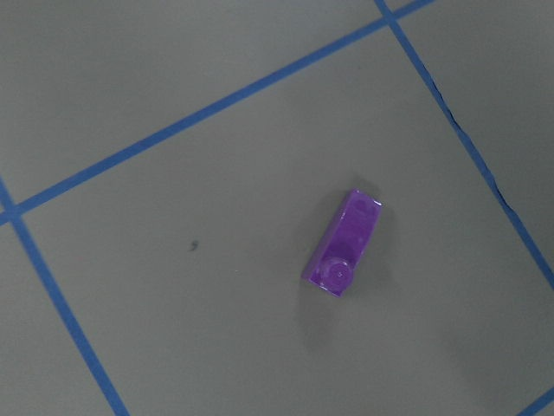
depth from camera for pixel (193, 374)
approx. 35.1 centimeters
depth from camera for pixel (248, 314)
approx. 36.2 centimeters
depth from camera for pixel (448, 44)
approx. 41.6 centimeters
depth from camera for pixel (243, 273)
approx. 36.6 centimeters
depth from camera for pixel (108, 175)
approx. 36.2 centimeters
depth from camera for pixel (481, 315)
approx. 38.6 centimeters
